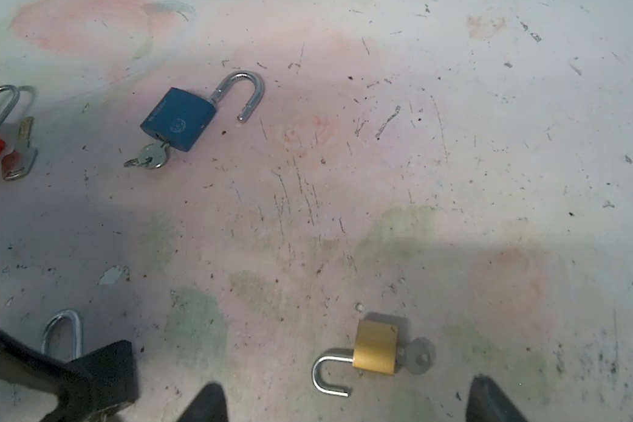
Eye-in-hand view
| camera range to the small key at pixel column 155, row 154 | 27.1 cm. |
| camera range to the shackle at pixel column 1, row 89 | 31.9 cm. |
| camera range to the brass padlock | 19.3 cm. |
| left/right shift for the brass padlock | Right: 1.7 cm. |
| side shift to align with the shackle at pixel column 1, row 89 | Left: 26.1 cm. |
| fingertip-to-small key at pixel column 155, row 154 lateral offset | Left: 12.0 cm. |
